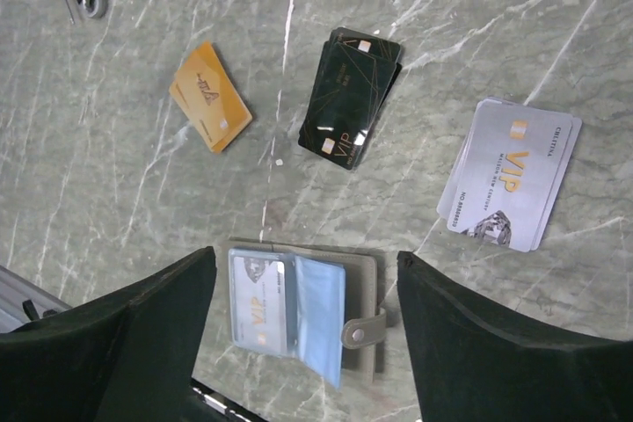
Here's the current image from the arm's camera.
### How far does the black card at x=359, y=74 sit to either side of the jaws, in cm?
Roughly 3.6 cm right.

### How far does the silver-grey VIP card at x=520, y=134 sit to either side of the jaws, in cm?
Roughly 13.5 cm right.

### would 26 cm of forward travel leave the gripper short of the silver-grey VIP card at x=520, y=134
No.

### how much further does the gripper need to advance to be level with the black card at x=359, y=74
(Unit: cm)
About 18.1 cm.

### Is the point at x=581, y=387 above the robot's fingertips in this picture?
No.

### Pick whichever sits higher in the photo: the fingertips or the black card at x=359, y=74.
In the photo, the black card at x=359, y=74 appears higher than the fingertips.

